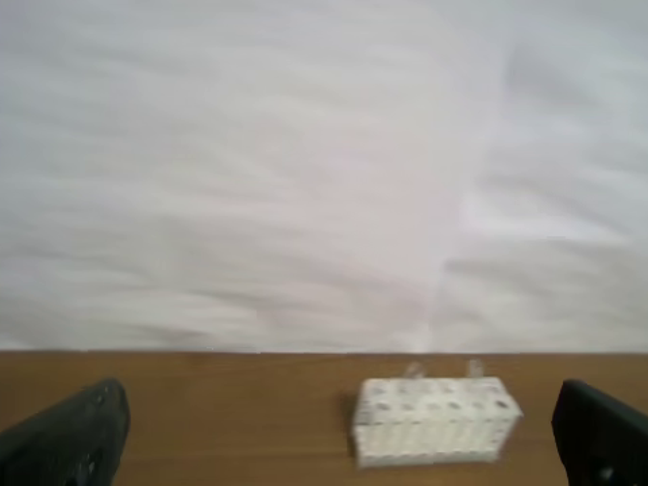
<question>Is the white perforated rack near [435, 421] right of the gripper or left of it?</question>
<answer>right</answer>
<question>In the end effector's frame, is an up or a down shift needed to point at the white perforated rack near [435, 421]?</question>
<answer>down</answer>
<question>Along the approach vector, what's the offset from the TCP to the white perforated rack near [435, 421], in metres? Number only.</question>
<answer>0.287</answer>
